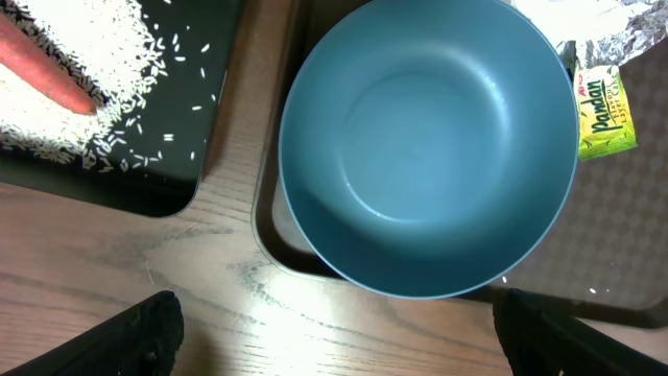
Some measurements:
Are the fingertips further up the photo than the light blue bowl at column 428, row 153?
No

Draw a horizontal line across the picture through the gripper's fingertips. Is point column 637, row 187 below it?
No

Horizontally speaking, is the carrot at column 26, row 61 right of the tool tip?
No

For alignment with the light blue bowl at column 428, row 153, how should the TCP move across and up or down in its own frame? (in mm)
74mm right; 21mm down

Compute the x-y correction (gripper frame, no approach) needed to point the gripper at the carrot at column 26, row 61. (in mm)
193mm left; 51mm up

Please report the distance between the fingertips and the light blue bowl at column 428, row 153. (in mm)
About 200mm

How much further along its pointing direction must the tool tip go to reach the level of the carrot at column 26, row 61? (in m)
About 0.152m

